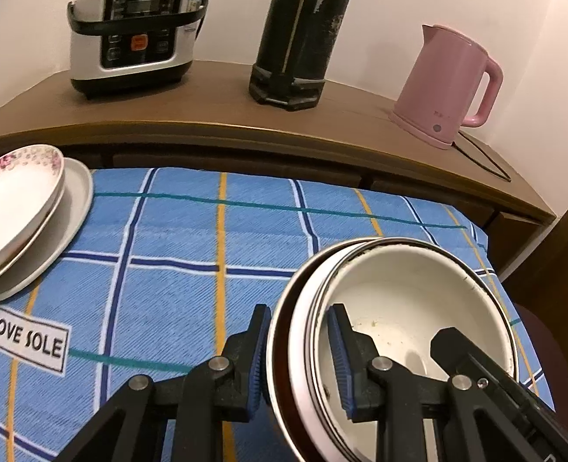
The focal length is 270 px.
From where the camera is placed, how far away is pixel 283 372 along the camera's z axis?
0.073 m

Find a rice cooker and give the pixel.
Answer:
(132, 24)

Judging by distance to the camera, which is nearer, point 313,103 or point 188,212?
point 188,212

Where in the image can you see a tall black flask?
[298,24]

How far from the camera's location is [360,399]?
62 mm

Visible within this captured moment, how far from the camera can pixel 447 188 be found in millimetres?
378

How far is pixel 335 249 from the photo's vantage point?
0.377 feet

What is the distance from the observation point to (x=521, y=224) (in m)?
0.462

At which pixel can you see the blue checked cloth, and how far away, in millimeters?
(172, 292), 174 millimeters

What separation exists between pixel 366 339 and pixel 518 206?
60.2cm

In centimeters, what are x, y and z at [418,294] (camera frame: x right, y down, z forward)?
(7.1, 3.3, 12.7)

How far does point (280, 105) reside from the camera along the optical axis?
1.130 feet

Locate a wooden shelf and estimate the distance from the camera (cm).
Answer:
(215,116), 28.8 cm

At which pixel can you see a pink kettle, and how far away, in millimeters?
(447, 81), 357 millimeters

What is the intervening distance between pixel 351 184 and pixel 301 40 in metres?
0.206

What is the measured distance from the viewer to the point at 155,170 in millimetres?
262

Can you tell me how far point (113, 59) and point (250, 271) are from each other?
322 millimetres

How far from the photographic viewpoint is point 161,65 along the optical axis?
287mm

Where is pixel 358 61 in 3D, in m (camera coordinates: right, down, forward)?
(0.185, -0.436, 0.571)

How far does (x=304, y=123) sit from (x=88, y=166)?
0.941 ft
